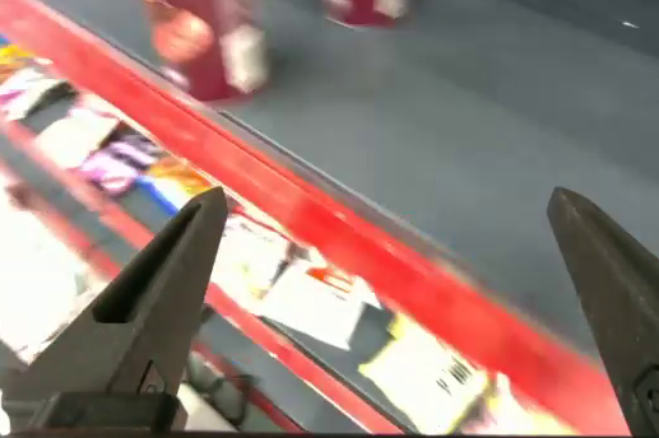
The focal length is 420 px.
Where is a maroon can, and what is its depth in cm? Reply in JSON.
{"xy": [361, 7], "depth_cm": 33.8}
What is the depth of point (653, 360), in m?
0.078
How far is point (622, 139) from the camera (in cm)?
29.4
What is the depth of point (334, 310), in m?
0.626
